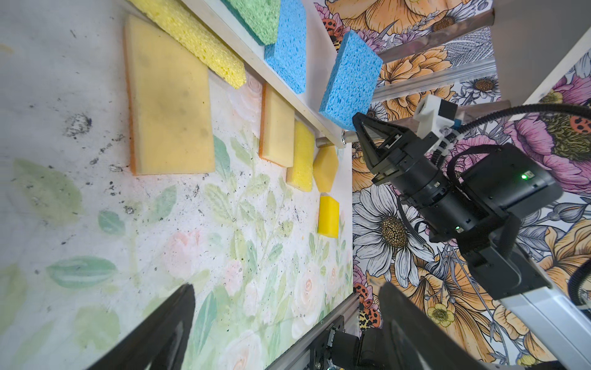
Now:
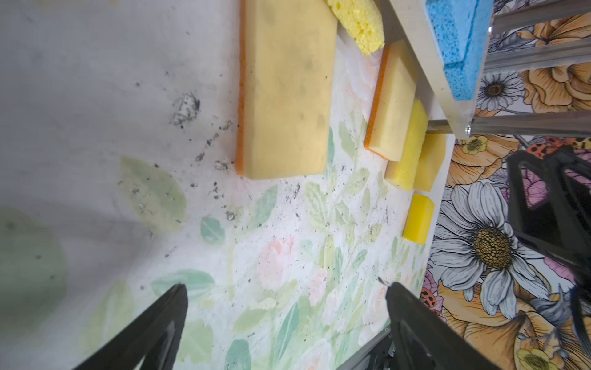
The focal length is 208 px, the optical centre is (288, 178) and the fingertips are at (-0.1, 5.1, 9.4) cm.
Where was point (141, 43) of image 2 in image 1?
[35, 78]
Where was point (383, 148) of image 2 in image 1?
[273, 156]
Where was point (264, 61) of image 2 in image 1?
[144, 91]
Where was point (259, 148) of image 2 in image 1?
[146, 149]
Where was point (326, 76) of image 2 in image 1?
[203, 101]
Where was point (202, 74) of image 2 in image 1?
[92, 101]
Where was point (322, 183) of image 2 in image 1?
[222, 185]
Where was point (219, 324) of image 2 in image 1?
[125, 310]
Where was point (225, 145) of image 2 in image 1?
[119, 153]
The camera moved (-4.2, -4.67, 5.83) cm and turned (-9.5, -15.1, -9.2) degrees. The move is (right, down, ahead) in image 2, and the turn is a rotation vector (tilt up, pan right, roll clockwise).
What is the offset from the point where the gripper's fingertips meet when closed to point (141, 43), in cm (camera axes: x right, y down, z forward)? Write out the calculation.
Match in image 1: (35, 78)
Lens distortion: small, but non-square pixels can throw off triangulation
Estimated depth ≈ 9.3 cm
Right of the camera ≈ -6.6 cm
Down from the camera ≈ -5.6 cm
From the fingertips = (right, down, depth) - fingertips = (-6.6, -5.6, 9.3) - (-0.1, 5.1, 9.4) = (-6.5, -10.7, -0.1) cm
Between the fingers? no
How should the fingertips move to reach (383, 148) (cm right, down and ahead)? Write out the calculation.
Match in image 1: (273, 156)
Lens distortion: small
With the camera's turn undone = (273, 156) rotated by (9.5, 15.1, 9.2) degrees = (335, 122)
Parallax in x = 335 - 383 = -48 px
Pixels from centre = 335 - 288 = 47 px
Depth = (focal length * move right - pixels from centre * move ahead) / parallax = (208 * (-4.2) - 47 * 5.83) / (-48) = (-873.6 - 274.01) / (-48) = -1147.61 / (-48) = 23.9 cm
Right of the camera ≈ 11.0 cm
Down from the camera ≈ -3.2 cm
From the fingertips = (right, down, depth) - fingertips = (11.0, -3.2, 23.9) - (-0.1, 5.1, 9.4) = (11.1, -8.3, 14.5) cm
Between the fingers? no
